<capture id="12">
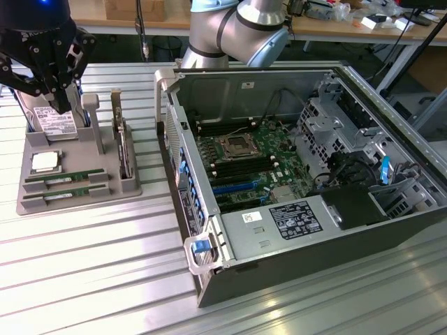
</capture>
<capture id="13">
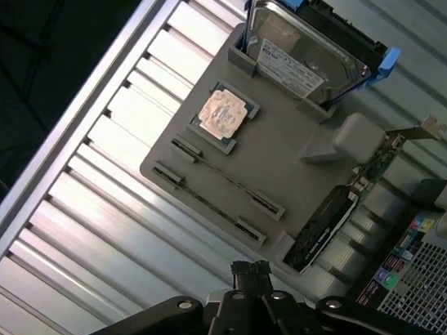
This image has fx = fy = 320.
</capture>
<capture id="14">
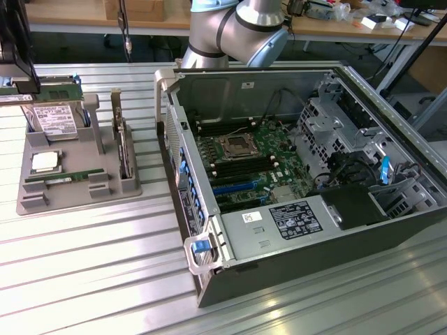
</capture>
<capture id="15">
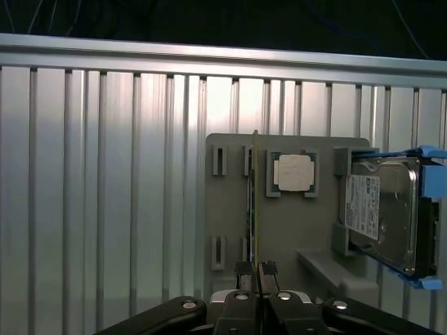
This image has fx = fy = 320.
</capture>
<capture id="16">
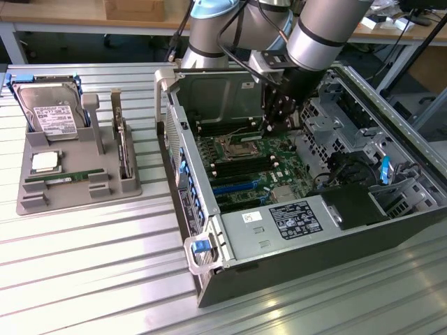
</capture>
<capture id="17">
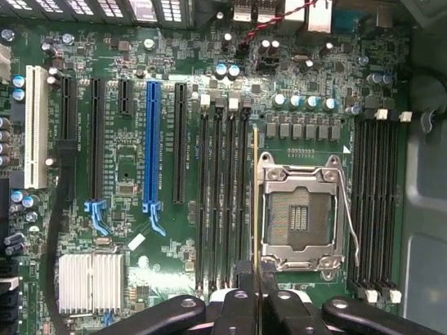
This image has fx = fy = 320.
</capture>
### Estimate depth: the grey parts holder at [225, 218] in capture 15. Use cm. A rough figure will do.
39

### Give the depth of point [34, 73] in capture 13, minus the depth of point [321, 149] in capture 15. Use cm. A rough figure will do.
80

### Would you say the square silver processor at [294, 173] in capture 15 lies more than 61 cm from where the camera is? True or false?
False

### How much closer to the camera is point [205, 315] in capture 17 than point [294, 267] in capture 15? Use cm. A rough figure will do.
30

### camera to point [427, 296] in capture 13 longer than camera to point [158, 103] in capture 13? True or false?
False

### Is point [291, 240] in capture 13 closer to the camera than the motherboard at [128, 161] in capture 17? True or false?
False

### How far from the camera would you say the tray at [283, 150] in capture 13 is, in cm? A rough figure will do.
36

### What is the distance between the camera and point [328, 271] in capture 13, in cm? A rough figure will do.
37

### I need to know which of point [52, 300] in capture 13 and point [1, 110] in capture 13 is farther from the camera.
point [1, 110] in capture 13

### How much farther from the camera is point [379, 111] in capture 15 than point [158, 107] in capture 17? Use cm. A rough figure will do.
17

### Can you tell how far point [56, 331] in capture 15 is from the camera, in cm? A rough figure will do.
39

